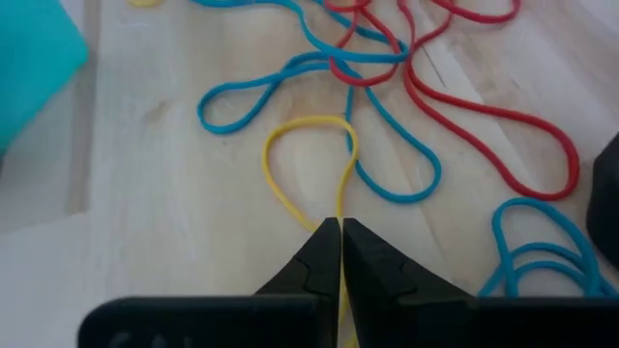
[INFO] the counter at [174, 213] distance from lens (centimeters): 12.7
[INFO] farther from lens, the spot at [483, 291] or the spot at [537, 43]: spot at [537, 43]
[INFO] distance camera to the spot at [52, 263] (centimeters): 12.2
[INFO] the spot at [148, 219] depth value (centimeters): 12.6
